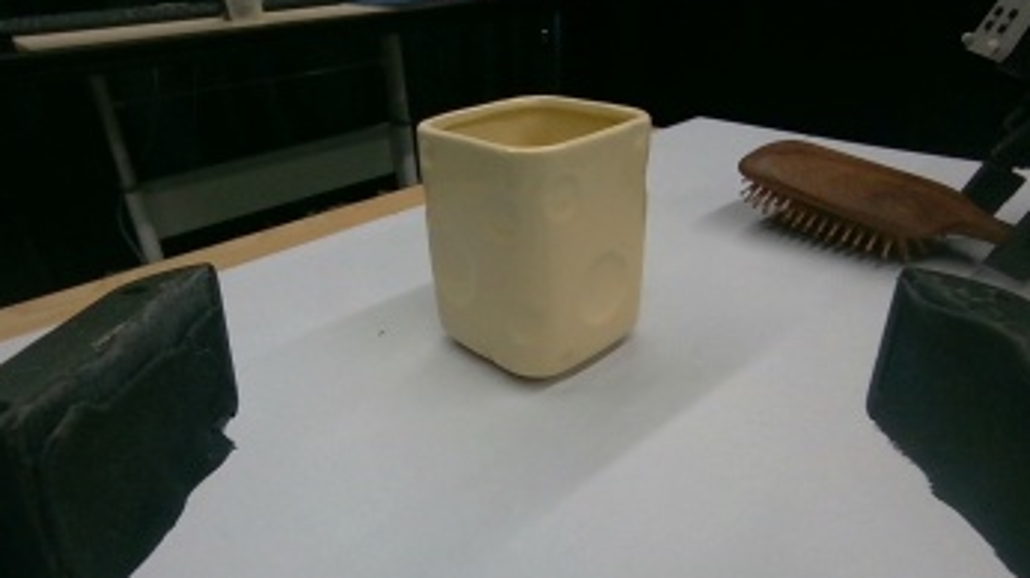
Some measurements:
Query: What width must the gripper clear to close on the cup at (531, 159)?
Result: 0.097 meters.
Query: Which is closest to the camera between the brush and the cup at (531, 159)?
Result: The cup.
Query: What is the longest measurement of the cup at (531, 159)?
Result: 0.139 meters.
